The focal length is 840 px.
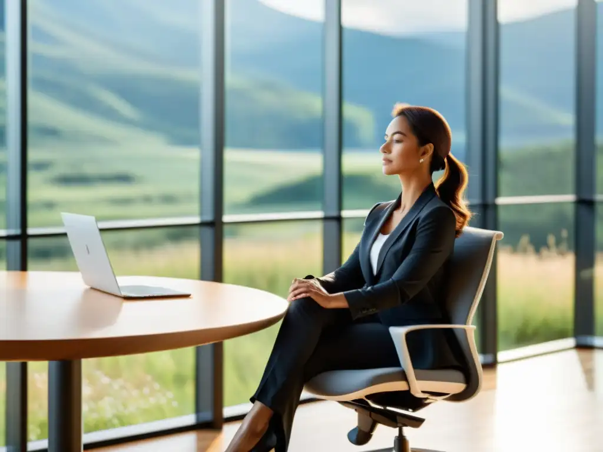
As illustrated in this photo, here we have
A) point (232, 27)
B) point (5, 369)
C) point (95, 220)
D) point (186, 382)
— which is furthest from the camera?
point (232, 27)

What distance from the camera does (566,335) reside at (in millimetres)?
6102

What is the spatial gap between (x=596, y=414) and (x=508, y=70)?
8.69ft

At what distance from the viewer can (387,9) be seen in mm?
6797

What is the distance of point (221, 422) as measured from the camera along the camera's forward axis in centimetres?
427

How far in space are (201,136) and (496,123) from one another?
2113mm

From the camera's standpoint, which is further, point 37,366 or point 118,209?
point 118,209

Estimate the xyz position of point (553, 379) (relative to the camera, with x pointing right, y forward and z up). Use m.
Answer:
(1.54, 5.13, -0.94)

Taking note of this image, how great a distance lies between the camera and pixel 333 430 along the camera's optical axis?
13.7ft

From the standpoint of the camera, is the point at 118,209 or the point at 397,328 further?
the point at 118,209

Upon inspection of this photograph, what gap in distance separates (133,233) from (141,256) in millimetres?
186

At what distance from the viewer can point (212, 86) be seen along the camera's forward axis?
4.24 meters

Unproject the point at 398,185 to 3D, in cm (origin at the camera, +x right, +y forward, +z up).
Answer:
(80, 685, 33)

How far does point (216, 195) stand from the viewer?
169 inches

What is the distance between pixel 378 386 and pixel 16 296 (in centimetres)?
122

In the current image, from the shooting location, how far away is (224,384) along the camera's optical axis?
4492 millimetres

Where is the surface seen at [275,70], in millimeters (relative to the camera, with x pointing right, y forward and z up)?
(-210, 6734, 1245)

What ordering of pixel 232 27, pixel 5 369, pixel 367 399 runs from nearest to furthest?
1. pixel 367 399
2. pixel 5 369
3. pixel 232 27

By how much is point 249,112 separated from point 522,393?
9.77 feet

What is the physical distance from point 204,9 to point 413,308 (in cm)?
207

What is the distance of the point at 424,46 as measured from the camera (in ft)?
23.3

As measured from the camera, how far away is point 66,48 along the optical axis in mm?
5215

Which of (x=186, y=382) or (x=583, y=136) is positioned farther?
(x=583, y=136)
